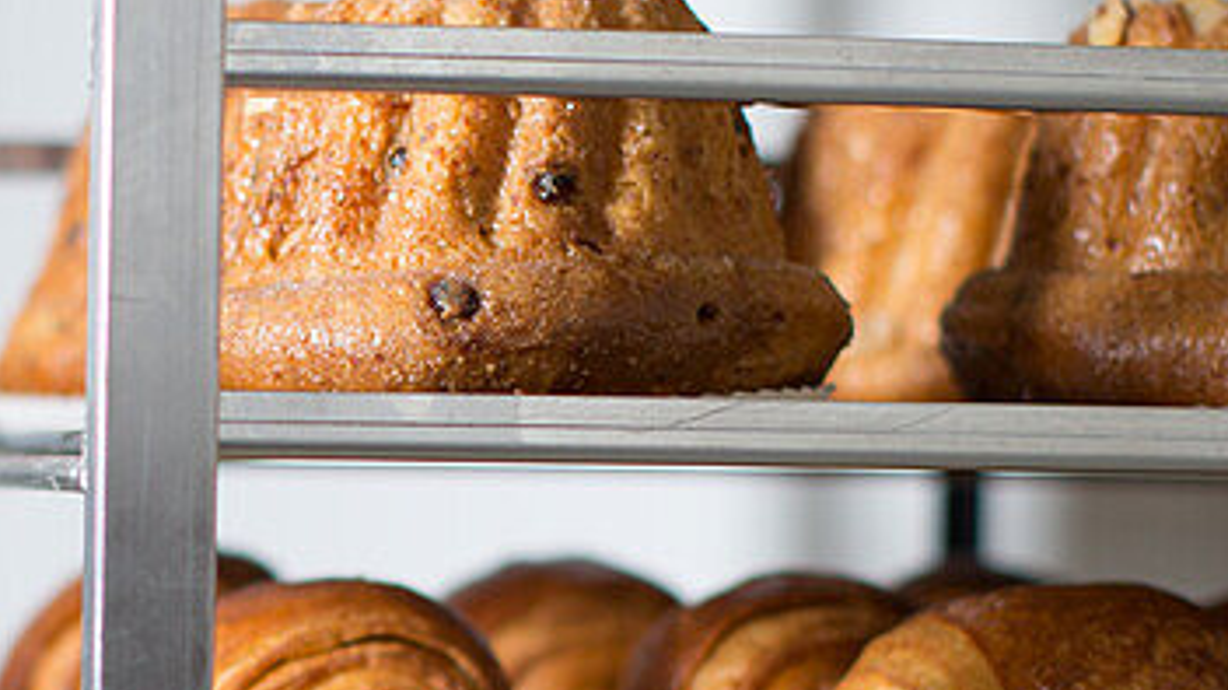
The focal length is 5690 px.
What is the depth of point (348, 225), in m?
1.20
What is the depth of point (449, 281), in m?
1.17
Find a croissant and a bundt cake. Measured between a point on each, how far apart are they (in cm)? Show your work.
Croissant: pixel (1065, 684), depth: about 121.3 cm
Bundt cake: pixel (477, 232), depth: about 118.2 cm
Gap in the image plane: about 15.7 cm
Depth gap = 121.3 - 118.2 = 3.1 cm
Total distance = sqrt(gap in the image plane^2 + depth gap^2) = sqrt(15.7^2 + 3.1^2) = 16.0 cm
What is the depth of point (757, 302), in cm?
118.5
